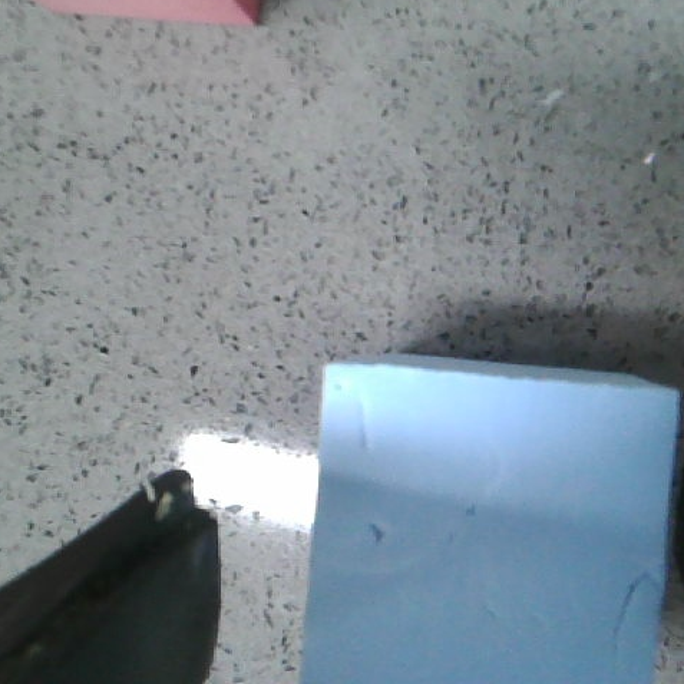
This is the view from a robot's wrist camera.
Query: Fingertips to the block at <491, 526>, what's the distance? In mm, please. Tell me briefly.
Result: Close to 8 mm.
